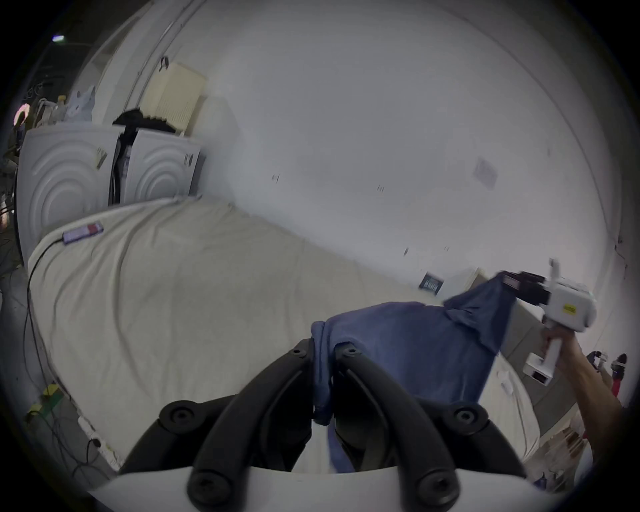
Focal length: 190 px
checking depth order, the point at (x=388, y=109) or the point at (x=273, y=331) nearer the camera?
The point at (x=273, y=331).
From this vantage point, how far off is the point at (x=351, y=211)? A rough figure will do. Don't use digits.
One hundred seventeen centimetres.
Ranking the point at (x=261, y=298) and the point at (x=320, y=127) by distance from the camera, which comes out farther?
The point at (x=320, y=127).
Depth estimate for the point at (x=378, y=214), please. A rough figure will do. Don't use digits.
One hundred fifteen centimetres.
From the camera, how far is the point at (x=413, y=195)? A rough figure will do. Don't use digits.
One hundred eight centimetres.
